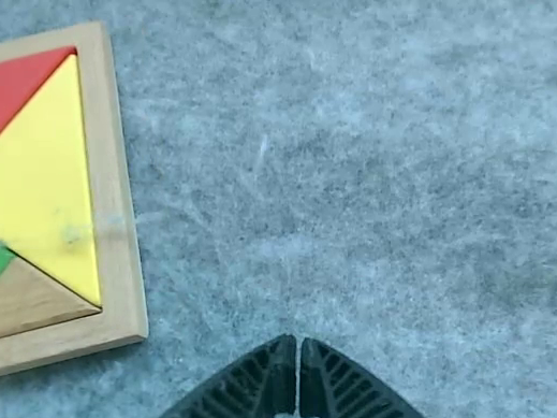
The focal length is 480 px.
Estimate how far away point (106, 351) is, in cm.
15.0
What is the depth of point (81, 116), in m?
0.17
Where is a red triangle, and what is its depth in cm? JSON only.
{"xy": [2, 86], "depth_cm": 17.0}
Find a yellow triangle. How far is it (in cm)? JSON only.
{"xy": [30, 201], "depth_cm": 15.7}
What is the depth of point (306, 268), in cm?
15.4
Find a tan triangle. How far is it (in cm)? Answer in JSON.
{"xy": [26, 301], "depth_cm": 14.7}
